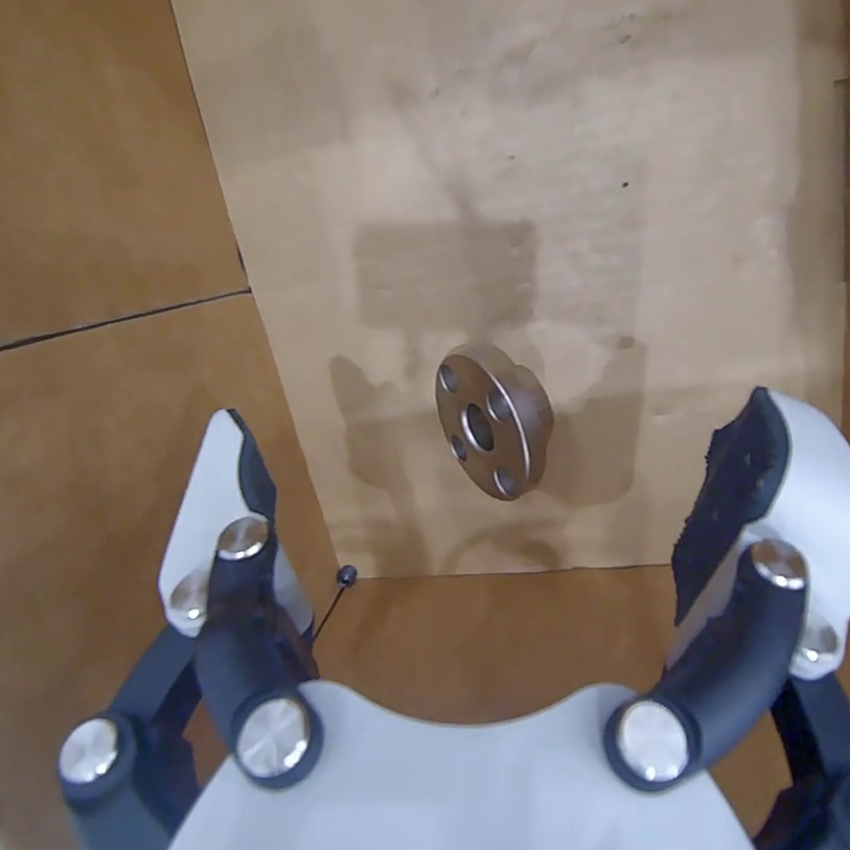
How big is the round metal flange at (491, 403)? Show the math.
Actual size ≈ 5.4 cm
Edges: (469, 345), (525, 493)
Size in pixels = sqrt((525 - 469)^2 + (493 - 345)^2) = 158 px
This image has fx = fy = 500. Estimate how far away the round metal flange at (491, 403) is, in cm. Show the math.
Depth = focal length * actual size / size in pixels = 500 * 5.4 / 158 = 17.1 cm
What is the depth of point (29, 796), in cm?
9.5
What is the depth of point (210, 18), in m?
0.17
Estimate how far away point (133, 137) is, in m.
0.15
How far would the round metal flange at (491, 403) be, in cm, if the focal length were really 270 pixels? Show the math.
Depth = focal length * actual size / size in pixels = 270 * 5.4 / 158 = 9.2 cm
